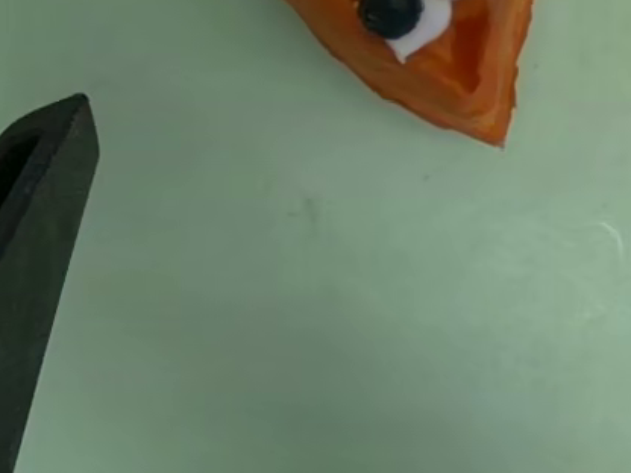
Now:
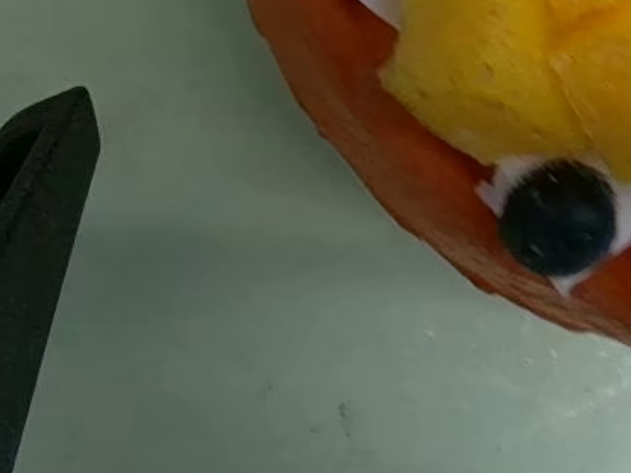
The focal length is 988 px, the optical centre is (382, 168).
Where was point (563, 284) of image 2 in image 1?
[399, 51]
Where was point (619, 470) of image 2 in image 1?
[495, 257]
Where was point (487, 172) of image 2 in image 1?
out of view
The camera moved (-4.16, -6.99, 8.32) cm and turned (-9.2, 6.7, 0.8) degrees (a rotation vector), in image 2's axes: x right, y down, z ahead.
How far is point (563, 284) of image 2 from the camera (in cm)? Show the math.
In image 1: (399, 51)
Lens distortion: small
With the camera's turn undone = (399, 51) rotated by (9.2, -6.7, -0.8) degrees = (279, -115)
Parallax in y = -115 − 284 = -399 px
Pixels from centre = -115 − 168 = -283 px
Depth = (focal length × move down − pixels from centre × move ahead) ÷ parallax = (988 × (-6.99) − (-283) × 8.32) ÷ (-399) = (-6906.12 − (-2354.56)) ÷ (-399) = -4551.56 ÷ (-399) = 11.4 cm
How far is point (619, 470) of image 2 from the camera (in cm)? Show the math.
In image 1: (495, 257)
Lens distortion: small
With the camera's turn undone = (495, 257) rotated by (9.2, -6.7, -0.8) degrees = (379, 97)
Parallax in y = 97 − 470 = -373 px
Pixels from centre = 97 − 168 = -71 px
Depth = (focal length × move down − pixels from centre × move ahead) ÷ parallax = (988 × (-6.99) − (-71) × 8.32) ÷ (-373) = (-6906.12 − (-590.72)) ÷ (-373) = -6315.4 ÷ (-373) = 16.9 cm
